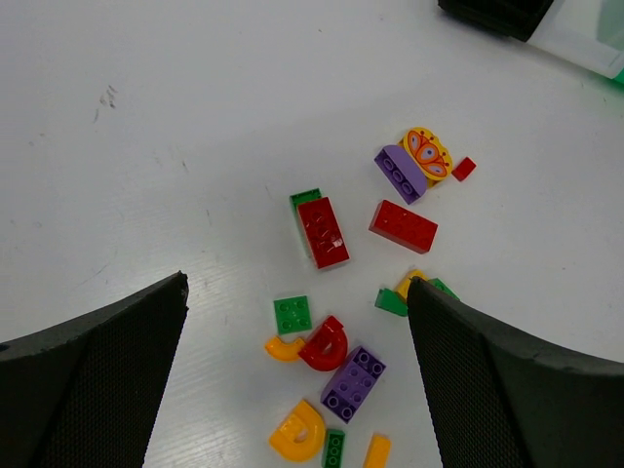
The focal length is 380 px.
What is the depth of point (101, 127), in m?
0.379
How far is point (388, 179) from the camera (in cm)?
41.9
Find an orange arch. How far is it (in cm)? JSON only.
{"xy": [299, 431], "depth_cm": 34.6}
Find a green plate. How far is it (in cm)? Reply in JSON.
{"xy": [292, 314], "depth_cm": 35.5}
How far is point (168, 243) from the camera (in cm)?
36.7
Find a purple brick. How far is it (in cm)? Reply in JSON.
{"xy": [354, 383], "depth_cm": 35.0}
